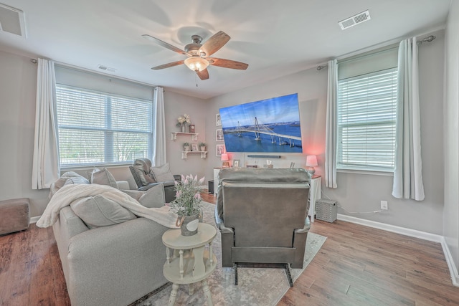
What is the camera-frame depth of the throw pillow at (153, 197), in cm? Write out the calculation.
Opposite edges: (138, 200), (165, 199)
True size parallel to the image plane ~ 23.7 cm
Size in the image = sqrt((165 - 138)**2 + (200 - 199)**2) = 27 px
Focal length ~ 200 px
Depth = focal length * true size / size in the image = 200 * 23.7 / 27 = 175.6 cm
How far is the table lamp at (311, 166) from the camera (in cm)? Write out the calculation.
Opposite edges: (311, 155), (311, 175)
True size parallel to the image plane ~ 36.0 cm
Size in the image = 175 - 155 = 20 px
Depth = focal length * true size / size in the image = 200 * 36.0 / 20 = 360.0 cm
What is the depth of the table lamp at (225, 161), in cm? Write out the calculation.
Opposite edges: (225, 153), (225, 167)
True size parallel to the image plane ~ 37.6 cm
Size in the image = 167 - 153 = 14 px
Depth = focal length * true size / size in the image = 200 * 37.6 / 14 = 537.1 cm
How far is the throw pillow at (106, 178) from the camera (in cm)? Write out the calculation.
Opposite edges: (90, 180), (118, 185)
True size parallel to the image plane ~ 35.9 cm
Size in the image = sqrt((118 - 90)**2 + (185 - 180)**2) = 28 px
Depth = focal length * true size / size in the image = 200 * 35.9 / 28 = 256.4 cm
